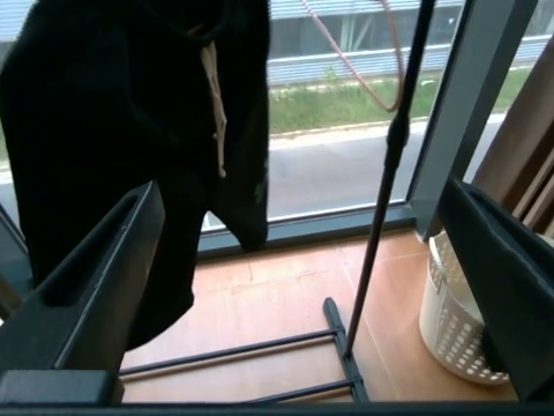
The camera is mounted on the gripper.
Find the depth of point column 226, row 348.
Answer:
1.27 metres.
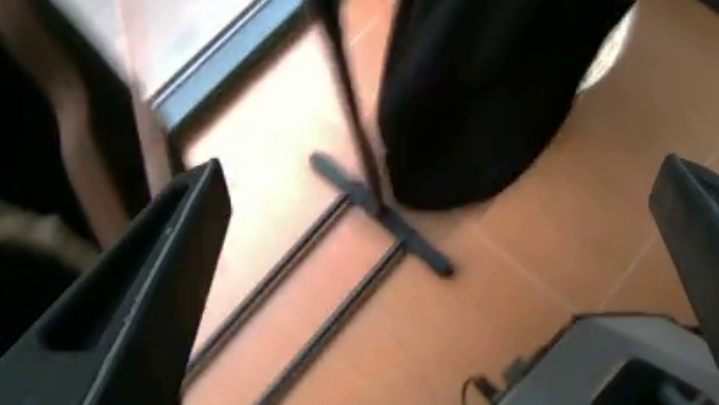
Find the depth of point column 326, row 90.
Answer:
1.45 metres.
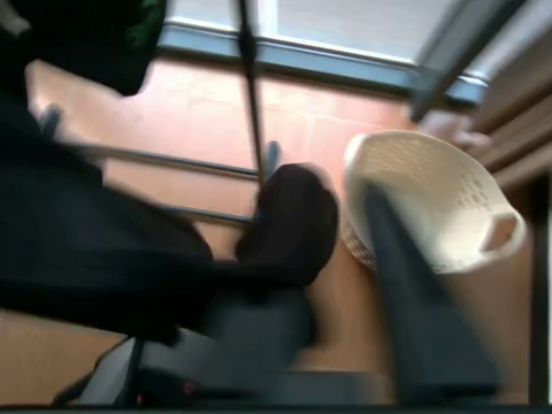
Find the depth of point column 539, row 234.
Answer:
1.23 metres.
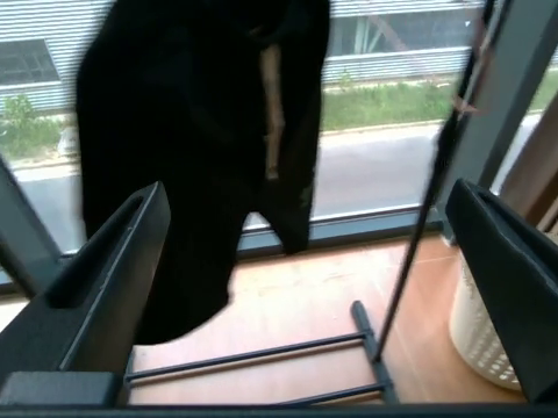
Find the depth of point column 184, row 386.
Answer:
1.19 metres.
